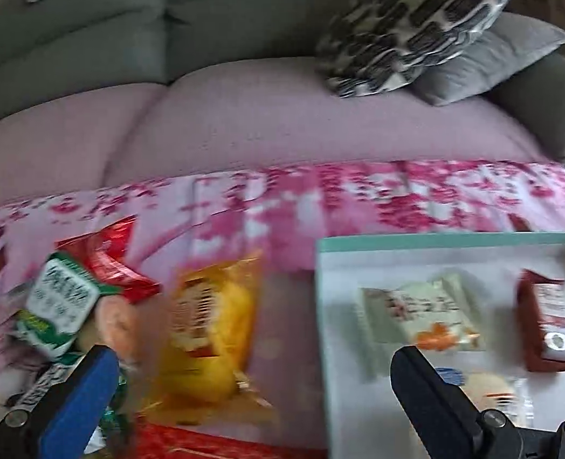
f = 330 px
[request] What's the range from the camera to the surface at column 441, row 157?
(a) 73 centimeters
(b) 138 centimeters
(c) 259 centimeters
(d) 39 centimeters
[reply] d
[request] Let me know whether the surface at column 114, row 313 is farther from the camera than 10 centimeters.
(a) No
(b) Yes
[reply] b
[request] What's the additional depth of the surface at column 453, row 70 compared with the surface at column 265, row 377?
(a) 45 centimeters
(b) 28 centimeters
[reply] b
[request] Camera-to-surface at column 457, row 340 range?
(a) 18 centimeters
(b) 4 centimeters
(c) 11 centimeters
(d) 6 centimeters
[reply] a
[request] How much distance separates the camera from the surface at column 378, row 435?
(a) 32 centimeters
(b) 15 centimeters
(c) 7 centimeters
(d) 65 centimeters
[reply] b
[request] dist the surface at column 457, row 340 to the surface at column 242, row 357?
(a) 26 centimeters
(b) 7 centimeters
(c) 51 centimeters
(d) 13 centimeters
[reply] d
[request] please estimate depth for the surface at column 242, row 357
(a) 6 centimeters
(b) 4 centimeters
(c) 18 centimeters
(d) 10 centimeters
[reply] c
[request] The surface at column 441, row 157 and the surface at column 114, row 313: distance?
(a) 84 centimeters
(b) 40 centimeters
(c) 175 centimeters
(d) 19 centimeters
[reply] b
